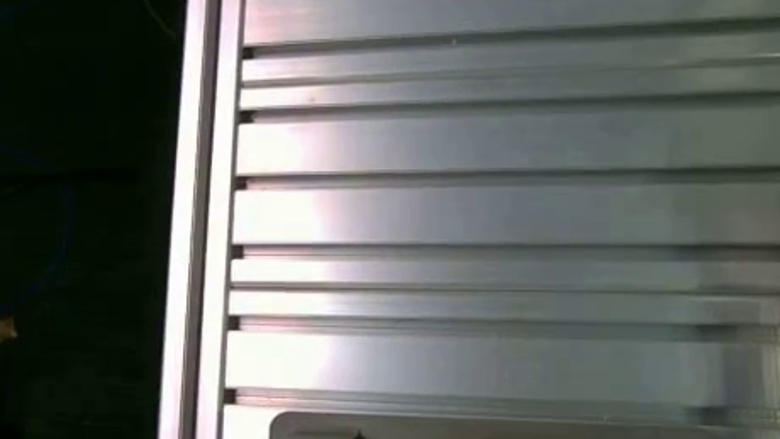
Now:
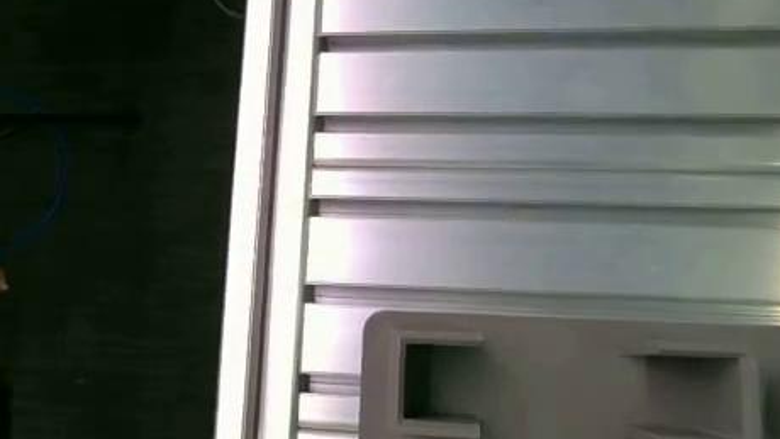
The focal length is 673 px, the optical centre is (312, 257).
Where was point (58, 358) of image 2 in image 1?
[64, 402]
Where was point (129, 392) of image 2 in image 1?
[131, 433]
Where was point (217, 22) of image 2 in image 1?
hidden
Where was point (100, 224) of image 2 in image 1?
[102, 274]
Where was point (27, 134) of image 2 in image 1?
[33, 190]
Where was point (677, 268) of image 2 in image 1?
[534, 373]
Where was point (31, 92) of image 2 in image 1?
[36, 150]
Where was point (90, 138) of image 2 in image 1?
[92, 192]
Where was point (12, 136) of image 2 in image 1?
[19, 192]
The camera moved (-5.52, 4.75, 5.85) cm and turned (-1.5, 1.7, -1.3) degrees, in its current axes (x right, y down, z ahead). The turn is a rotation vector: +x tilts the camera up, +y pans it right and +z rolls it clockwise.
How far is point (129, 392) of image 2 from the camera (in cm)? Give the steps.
Same point in image 1: (131, 433)
Lens distortion: small
Without the rotation = (131, 433) rotated by (1.5, -1.7, 1.3) degrees = (107, 411)
Parallax in x = 107 - 129 = -22 px
Pixels from centre = 107 - 312 = -205 px
Depth = (focal length * move right - pixels from centre * move ahead) / parallax = (673 * (-5.52) - (-205) * 5.85) / (-22) = (-3714.96 - (-1199.25)) / (-22) = -2515.71 / (-22) = 114.4 cm
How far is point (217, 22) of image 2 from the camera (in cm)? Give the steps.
Same point in image 1: hidden, so can't triangulate
Estimated depth ~ 118.3 cm
